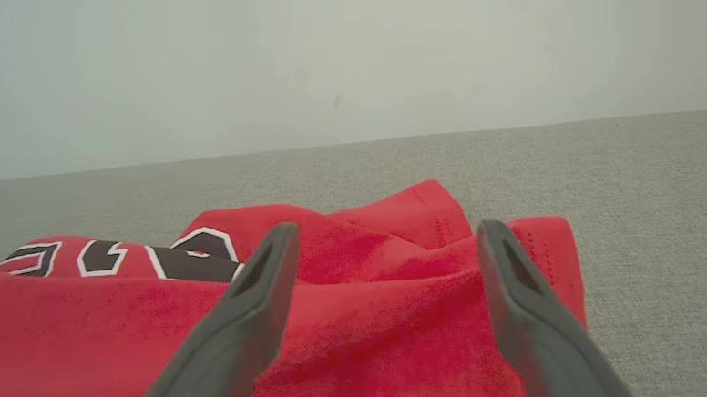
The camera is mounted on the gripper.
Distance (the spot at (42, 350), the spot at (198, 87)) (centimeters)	49.3
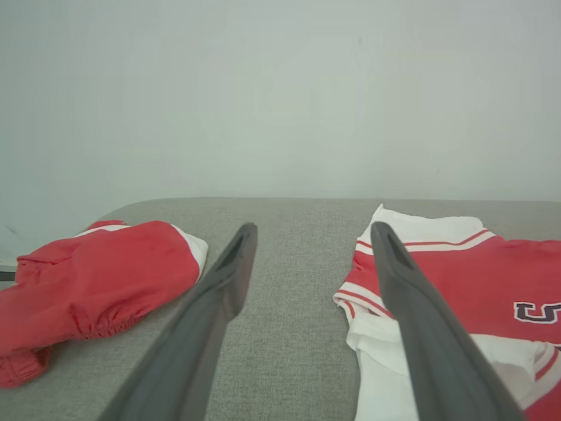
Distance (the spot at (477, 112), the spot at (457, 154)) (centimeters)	8.7
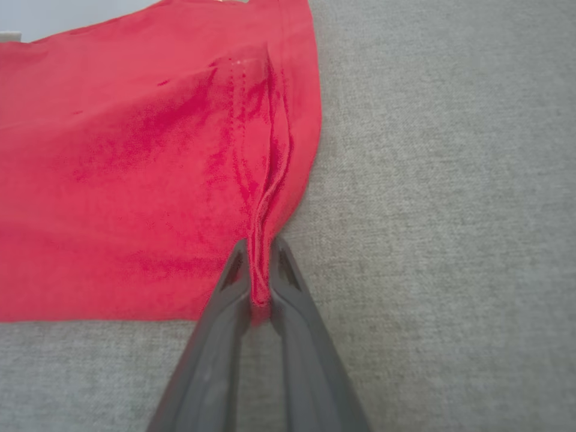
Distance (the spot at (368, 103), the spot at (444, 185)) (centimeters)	5.1
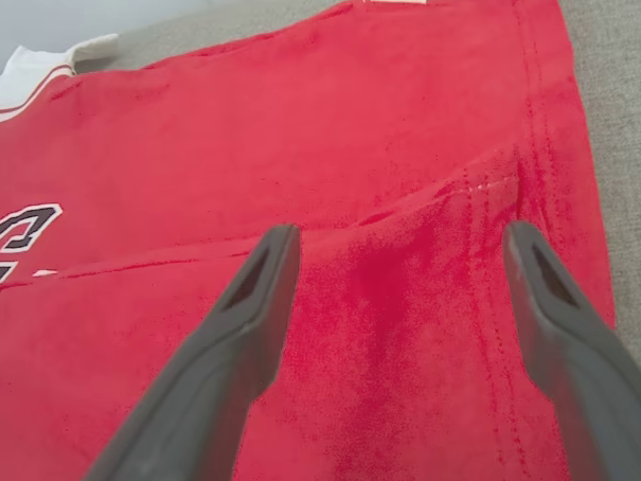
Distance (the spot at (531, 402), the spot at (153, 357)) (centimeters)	12.2
